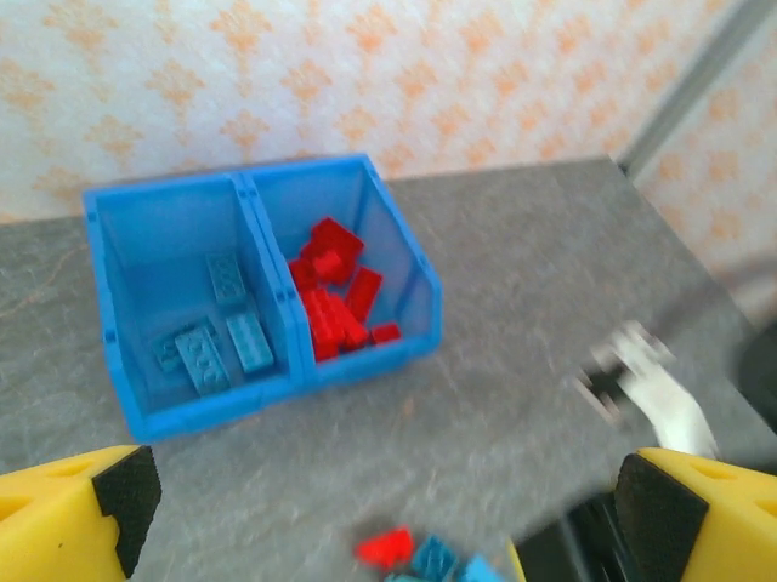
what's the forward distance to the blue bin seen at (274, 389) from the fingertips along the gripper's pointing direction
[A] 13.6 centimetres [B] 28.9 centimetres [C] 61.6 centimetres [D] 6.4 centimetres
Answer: B
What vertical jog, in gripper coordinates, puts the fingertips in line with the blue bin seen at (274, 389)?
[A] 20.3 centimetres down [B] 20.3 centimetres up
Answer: A
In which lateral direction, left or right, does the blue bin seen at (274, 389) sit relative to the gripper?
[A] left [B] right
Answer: A
